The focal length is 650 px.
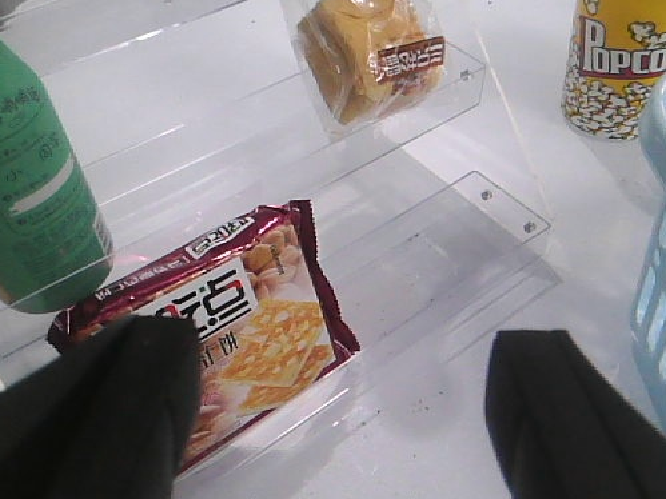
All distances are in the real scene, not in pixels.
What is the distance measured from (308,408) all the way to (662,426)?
215 millimetres

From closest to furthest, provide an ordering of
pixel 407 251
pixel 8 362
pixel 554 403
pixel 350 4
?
pixel 554 403
pixel 350 4
pixel 8 362
pixel 407 251

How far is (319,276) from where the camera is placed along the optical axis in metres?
0.385

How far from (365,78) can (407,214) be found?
167 mm

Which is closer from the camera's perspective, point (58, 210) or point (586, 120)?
point (58, 210)

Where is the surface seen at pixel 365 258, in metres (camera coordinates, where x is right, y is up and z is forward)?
(0.025, -0.007, 0.502)

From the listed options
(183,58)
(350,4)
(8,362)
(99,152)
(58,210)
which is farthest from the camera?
(183,58)

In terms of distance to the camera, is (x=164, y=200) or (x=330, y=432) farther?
(x=164, y=200)

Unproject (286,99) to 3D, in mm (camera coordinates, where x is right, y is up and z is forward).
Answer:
(-46, 148, 641)

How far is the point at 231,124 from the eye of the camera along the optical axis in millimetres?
620

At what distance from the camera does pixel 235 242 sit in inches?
13.78

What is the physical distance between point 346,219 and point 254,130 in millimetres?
147

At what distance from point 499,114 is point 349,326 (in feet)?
0.898

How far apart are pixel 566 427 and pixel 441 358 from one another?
361 mm

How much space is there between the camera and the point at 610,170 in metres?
0.546

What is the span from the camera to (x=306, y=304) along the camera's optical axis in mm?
384

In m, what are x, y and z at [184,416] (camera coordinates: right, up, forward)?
(-0.024, -0.027, 0.107)

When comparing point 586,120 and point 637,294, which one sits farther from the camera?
point 586,120

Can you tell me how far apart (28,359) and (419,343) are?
26.0 centimetres

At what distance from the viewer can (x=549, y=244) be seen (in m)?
0.497

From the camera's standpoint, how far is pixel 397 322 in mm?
460

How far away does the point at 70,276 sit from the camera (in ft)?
1.101

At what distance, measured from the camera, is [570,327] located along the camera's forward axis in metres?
0.449
